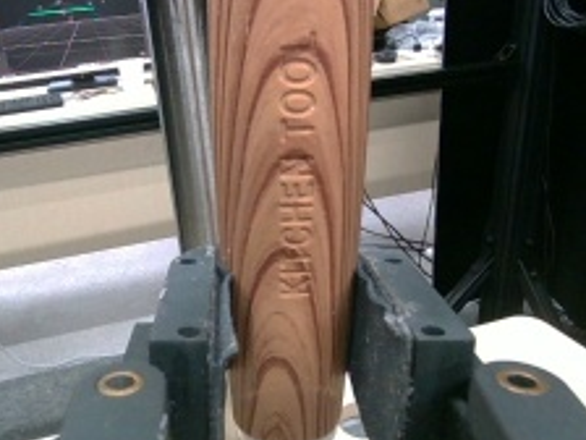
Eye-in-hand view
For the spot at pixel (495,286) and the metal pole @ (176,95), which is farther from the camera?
the spot at pixel (495,286)
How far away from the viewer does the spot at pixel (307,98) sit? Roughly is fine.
4 inches
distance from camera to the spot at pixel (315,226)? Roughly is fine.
4 inches
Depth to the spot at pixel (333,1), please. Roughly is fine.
3 inches
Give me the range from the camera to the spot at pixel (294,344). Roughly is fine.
4 inches
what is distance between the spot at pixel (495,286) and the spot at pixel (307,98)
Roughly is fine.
64 inches
